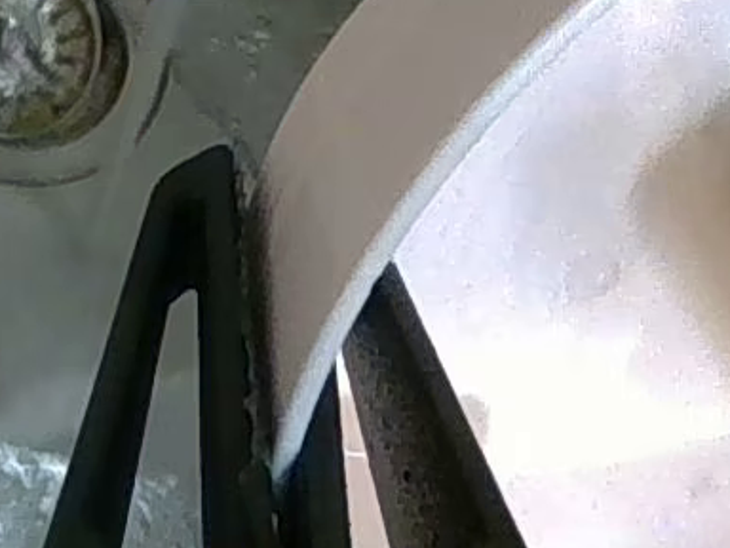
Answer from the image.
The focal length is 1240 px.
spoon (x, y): Not in frame
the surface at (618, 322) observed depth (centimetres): 18.0
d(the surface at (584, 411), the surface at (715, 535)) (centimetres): 2.3
